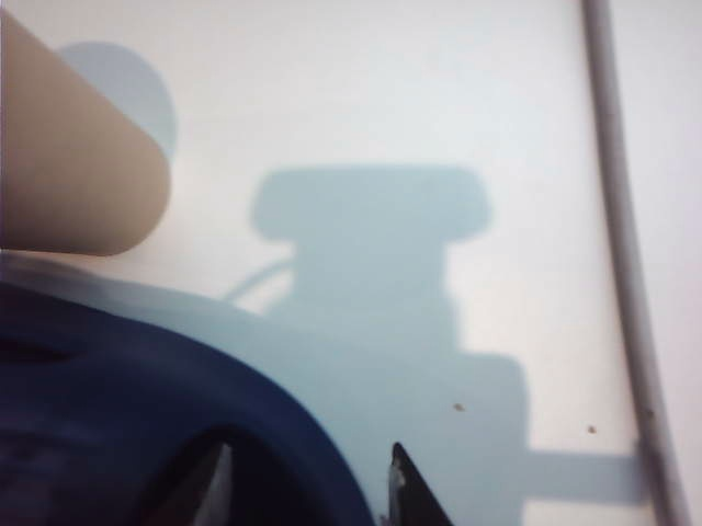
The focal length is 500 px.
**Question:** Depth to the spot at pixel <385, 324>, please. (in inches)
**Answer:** 7.0

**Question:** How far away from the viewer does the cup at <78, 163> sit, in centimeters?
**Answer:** 12.7

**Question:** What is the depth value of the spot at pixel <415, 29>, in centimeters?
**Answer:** 18.8

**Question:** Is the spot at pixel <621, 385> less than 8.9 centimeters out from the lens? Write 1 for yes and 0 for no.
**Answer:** 0

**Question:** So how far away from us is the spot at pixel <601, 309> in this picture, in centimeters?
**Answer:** 16.7

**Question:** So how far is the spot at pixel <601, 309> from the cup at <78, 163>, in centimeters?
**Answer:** 16.3

